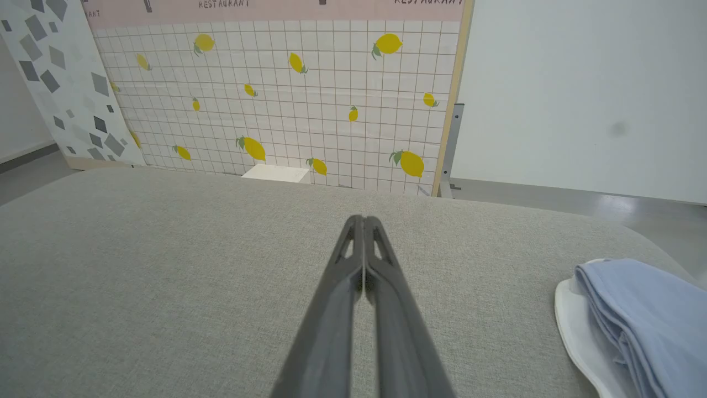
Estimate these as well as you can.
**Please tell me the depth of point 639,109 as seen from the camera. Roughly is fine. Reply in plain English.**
Point 639,109 sits about 0.82 m away.

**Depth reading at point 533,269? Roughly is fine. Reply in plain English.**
Close to 0.30 m.

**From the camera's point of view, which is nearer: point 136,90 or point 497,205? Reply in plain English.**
The closer one is point 497,205.

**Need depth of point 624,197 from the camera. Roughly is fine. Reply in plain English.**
Estimated at 0.97 m.

